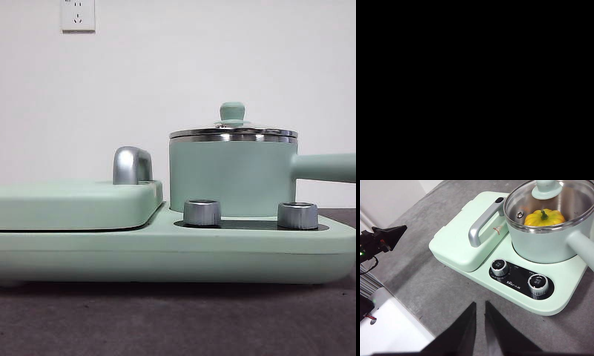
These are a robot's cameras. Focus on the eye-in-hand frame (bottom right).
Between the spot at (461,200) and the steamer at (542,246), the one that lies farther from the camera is the spot at (461,200).
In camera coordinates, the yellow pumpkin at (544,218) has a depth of 31.8 cm.
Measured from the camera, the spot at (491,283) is 33.7 cm away.
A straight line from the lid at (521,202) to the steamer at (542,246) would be 11.2 cm long.
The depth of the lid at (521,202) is 33.7 cm.
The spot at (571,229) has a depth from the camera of 25.5 cm.
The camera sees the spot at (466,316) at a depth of 9.7 cm.
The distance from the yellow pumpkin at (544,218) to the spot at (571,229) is 7.5 cm.
